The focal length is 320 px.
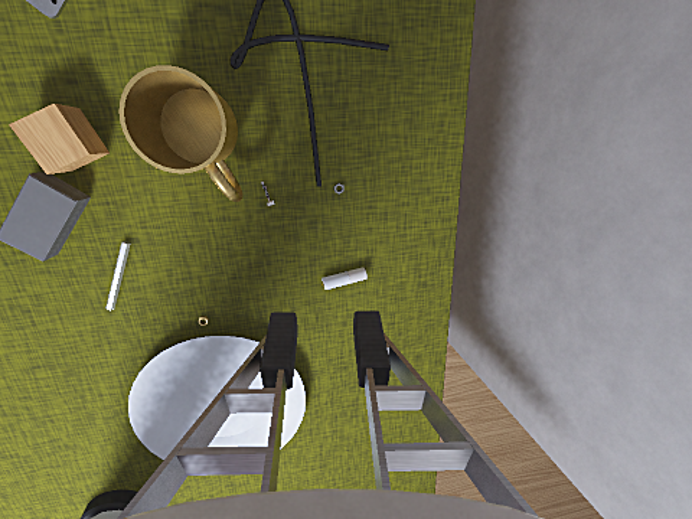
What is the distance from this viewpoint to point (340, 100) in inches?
12.44

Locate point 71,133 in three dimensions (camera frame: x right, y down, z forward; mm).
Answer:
(-220, -101, 249)

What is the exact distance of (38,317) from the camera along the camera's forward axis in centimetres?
32.2

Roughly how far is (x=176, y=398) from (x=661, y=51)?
746 mm

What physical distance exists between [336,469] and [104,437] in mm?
312

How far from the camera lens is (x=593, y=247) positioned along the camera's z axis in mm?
553

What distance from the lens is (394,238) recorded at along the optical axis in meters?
0.38

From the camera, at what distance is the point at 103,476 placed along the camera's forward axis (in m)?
0.40

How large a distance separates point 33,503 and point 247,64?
58.8 centimetres

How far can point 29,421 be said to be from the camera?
0.36 meters

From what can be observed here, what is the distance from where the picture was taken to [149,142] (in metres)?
0.25

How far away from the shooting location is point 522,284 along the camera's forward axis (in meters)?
0.72

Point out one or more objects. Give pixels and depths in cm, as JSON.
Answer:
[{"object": "block", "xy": [59, 139], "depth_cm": 24.8}, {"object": "plate", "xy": [193, 387], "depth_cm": 38.2}, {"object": "battery", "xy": [345, 278], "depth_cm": 36.5}, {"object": "mug", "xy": [180, 124], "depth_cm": 29.0}]

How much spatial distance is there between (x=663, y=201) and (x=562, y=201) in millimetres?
157

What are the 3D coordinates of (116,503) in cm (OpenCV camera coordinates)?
(-29.3, 31.1, 39.9)
